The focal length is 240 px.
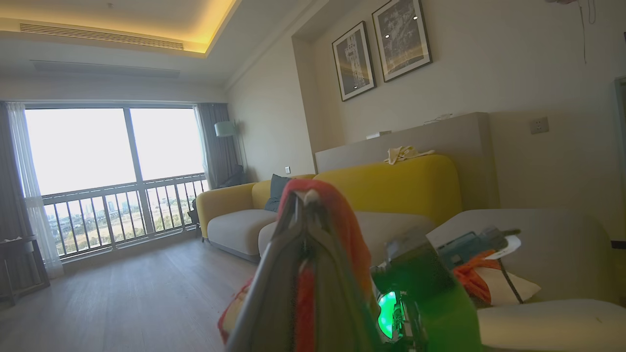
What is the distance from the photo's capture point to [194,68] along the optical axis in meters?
3.151

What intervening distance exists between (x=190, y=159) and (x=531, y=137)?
3.720m

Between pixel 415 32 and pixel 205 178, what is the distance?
3.173 metres

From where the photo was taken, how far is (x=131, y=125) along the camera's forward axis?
305.5 centimetres

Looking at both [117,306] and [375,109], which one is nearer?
[117,306]

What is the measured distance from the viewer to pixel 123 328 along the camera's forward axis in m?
1.308

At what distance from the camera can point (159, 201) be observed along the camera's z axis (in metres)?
3.177

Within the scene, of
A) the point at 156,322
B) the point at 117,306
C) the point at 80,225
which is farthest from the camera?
the point at 80,225

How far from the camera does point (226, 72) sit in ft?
11.234

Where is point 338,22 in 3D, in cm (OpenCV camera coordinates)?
(27.2, -146.8, 236.8)

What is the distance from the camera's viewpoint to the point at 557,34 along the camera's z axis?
126.8cm

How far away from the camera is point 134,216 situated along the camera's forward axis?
9.726ft

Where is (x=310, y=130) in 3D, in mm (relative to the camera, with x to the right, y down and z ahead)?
(-12, -415, 2528)

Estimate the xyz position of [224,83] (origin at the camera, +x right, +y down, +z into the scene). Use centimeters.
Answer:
(-136.7, -135.2, 375.6)

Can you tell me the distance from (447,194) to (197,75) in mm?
3412

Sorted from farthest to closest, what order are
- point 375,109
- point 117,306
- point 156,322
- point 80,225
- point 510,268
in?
point 80,225 > point 375,109 > point 117,306 > point 156,322 > point 510,268

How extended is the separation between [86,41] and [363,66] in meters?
2.657

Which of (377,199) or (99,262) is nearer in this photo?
(377,199)

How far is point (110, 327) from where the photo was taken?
1334 millimetres

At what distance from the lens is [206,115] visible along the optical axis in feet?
11.691

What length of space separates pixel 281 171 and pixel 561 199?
2.468 meters

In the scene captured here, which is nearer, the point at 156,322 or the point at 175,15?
the point at 156,322

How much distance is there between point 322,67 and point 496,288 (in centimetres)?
255.8
